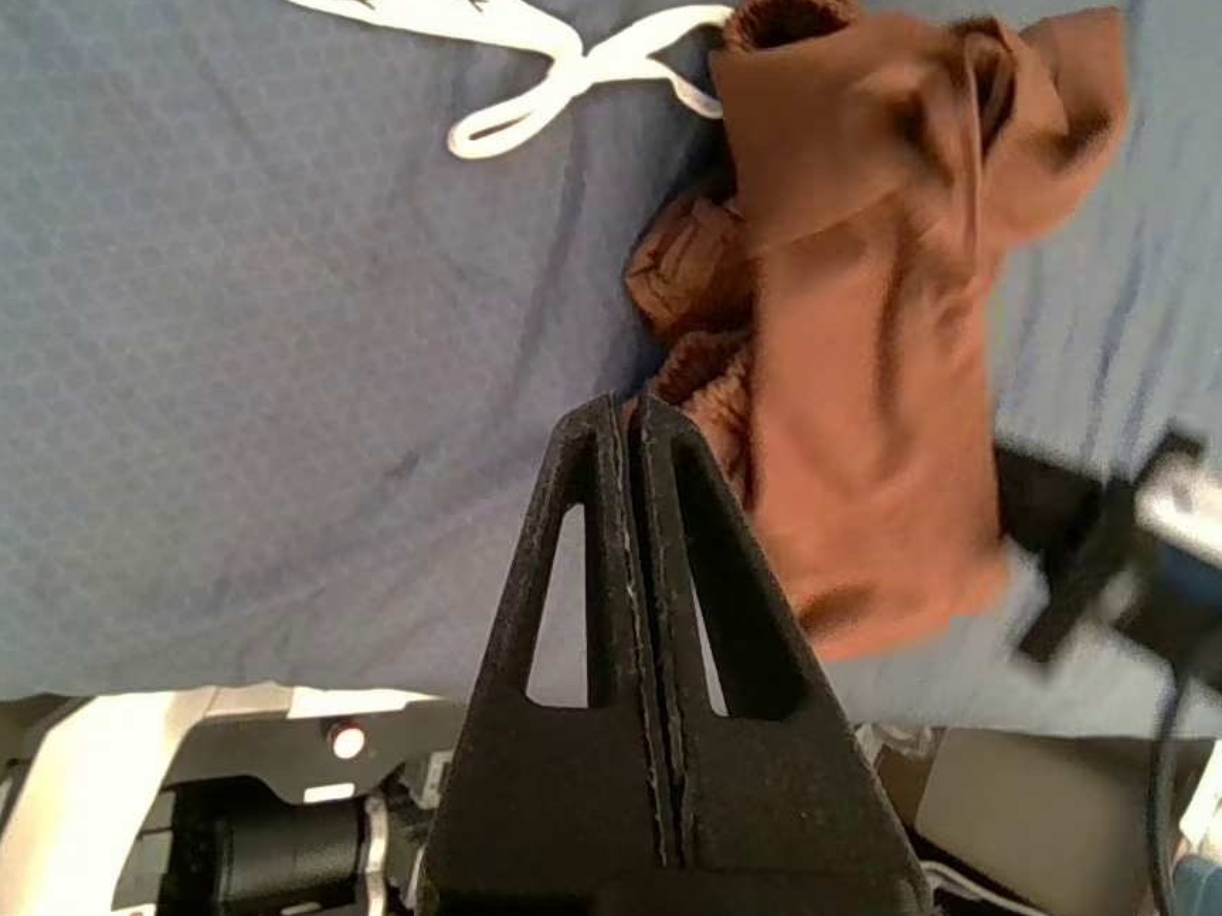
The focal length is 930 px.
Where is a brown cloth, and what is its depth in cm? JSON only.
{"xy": [922, 136], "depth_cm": 29.0}
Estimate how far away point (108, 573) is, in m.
0.280
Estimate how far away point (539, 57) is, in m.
0.302
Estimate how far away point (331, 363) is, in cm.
29.1
